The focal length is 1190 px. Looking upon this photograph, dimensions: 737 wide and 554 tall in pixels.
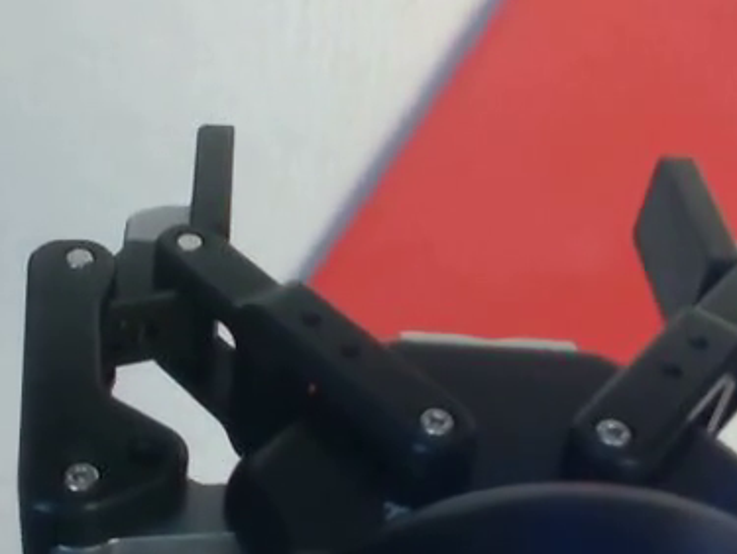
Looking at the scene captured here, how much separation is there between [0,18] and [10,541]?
378 millimetres

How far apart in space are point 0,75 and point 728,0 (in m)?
0.33

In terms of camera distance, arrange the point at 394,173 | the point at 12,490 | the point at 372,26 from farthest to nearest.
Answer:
the point at 12,490
the point at 394,173
the point at 372,26

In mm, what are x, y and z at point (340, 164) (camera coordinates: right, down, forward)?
(-14, -56, 599)

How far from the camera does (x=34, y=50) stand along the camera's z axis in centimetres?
54.7

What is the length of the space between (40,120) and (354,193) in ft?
0.52

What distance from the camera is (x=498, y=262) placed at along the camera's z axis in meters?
0.64

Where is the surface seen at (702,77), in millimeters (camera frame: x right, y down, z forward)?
(155, -93, 582)

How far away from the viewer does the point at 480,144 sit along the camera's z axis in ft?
1.95

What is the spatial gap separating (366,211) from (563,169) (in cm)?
9.9

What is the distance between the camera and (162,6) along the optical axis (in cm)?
53.9

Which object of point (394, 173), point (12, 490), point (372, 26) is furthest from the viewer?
point (12, 490)

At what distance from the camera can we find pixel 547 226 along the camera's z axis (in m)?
0.63

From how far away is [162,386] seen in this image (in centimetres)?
68.6

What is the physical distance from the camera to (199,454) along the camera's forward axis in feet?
2.37

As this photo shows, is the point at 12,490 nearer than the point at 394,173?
No

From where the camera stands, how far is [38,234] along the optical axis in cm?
61.3

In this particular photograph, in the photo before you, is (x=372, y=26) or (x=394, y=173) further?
(x=394, y=173)

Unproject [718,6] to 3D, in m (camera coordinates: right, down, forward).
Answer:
(0.156, -0.121, 0.560)

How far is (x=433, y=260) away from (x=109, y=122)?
7.25 inches

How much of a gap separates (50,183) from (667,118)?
30.4 centimetres

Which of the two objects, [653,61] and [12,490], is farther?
[12,490]

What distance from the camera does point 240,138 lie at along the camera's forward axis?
1.919 ft
